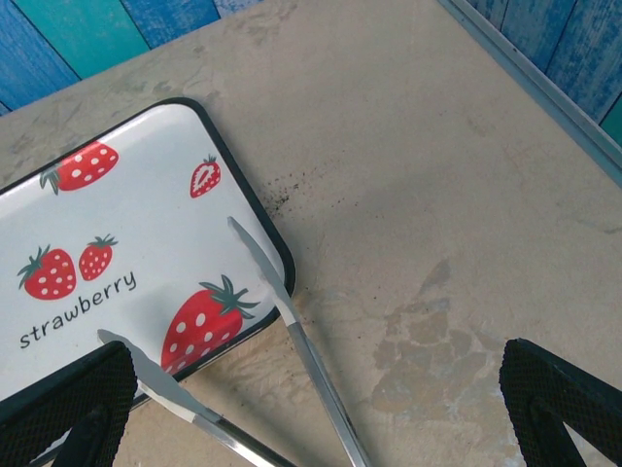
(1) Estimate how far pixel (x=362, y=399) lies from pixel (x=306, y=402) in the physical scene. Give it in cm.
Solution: 3.9 centimeters
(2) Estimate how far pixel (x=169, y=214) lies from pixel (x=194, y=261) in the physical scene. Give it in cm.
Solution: 5.6 centimeters
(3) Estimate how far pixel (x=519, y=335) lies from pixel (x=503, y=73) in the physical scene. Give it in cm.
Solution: 24.0 centimeters
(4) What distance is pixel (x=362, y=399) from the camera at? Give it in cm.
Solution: 25.7 centimeters
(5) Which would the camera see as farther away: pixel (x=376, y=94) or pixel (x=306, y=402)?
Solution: pixel (x=376, y=94)
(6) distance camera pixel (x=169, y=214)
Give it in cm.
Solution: 34.5 centimeters
